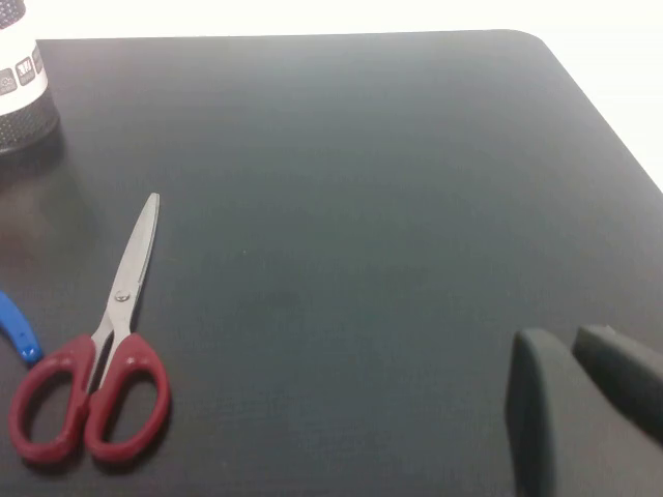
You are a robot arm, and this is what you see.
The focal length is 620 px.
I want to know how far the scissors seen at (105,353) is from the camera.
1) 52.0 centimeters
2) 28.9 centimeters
2) 28.9 centimeters

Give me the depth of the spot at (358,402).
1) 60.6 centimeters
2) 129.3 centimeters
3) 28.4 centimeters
3) 28.4 centimeters

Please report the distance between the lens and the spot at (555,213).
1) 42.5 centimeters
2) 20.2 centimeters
1) 42.5 centimeters

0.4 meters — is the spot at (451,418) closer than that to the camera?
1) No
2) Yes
2) Yes

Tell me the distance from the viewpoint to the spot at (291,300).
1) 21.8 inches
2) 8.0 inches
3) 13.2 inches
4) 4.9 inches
3) 13.2 inches

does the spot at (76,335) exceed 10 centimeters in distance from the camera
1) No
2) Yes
2) Yes

